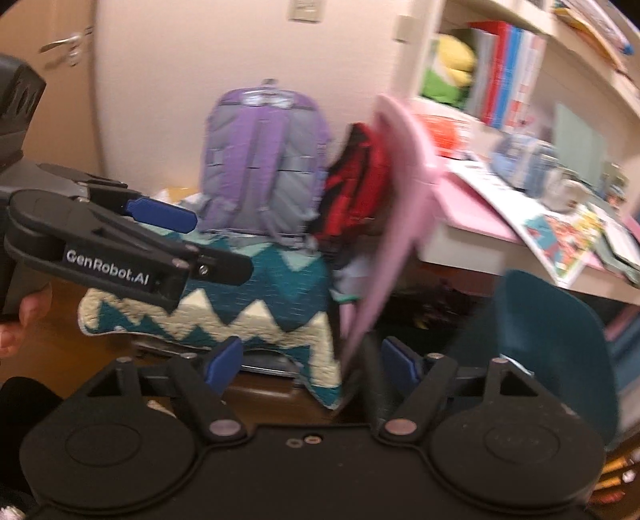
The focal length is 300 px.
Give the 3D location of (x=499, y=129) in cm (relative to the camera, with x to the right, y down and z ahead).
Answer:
(47.1, -36.6, 58.8)

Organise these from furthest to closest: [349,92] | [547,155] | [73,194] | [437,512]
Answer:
[349,92] > [547,155] > [73,194] > [437,512]

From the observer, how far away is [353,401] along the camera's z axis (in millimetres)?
736

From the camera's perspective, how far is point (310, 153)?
30.39 inches

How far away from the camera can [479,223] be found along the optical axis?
1.285ft

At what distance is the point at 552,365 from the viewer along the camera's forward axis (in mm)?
352

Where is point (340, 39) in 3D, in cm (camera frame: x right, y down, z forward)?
(7.4, -66.5, 65.5)

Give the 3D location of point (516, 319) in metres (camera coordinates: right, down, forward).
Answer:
(0.296, 0.069, 0.362)

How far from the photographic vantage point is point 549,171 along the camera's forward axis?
40.9 centimetres

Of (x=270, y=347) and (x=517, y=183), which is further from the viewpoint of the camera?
(x=270, y=347)

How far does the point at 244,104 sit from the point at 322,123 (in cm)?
22.5

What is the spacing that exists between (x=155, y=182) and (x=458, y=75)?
1067 mm

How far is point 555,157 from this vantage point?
424 millimetres

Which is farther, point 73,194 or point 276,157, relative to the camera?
point 276,157

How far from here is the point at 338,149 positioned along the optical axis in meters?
0.89

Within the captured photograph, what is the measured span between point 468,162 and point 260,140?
52.2 cm

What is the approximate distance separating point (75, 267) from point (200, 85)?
941 mm

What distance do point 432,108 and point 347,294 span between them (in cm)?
57.3

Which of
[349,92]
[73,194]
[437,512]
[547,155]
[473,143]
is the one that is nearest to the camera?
[437,512]

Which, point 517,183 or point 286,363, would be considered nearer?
point 517,183

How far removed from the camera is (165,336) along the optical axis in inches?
28.84

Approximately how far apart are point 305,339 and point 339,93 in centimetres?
70.3

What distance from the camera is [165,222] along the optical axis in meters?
0.18
